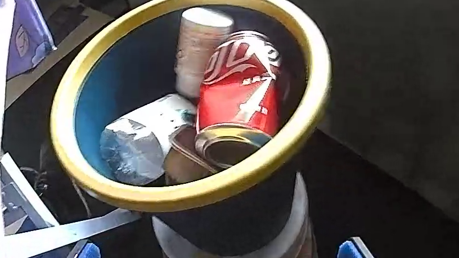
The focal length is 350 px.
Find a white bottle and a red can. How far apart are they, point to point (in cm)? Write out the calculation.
White bottle: at (197, 49), depth ≈ 31.2 cm
Red can: at (243, 86), depth ≈ 26.7 cm
Gap in the image plane ≈ 5.9 cm
Depth gap = 31.2 - 26.7 = 4.5 cm
Straight-line distance = √(gap in the image plane² + depth gap²) = √(5.9² + 4.5²) = 7.4 cm
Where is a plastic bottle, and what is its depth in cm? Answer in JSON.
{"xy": [144, 134], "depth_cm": 29.5}
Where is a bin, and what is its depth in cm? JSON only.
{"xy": [162, 198], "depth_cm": 20.9}
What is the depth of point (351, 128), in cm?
78.5
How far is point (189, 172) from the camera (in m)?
0.253
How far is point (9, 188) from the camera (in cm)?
42.0
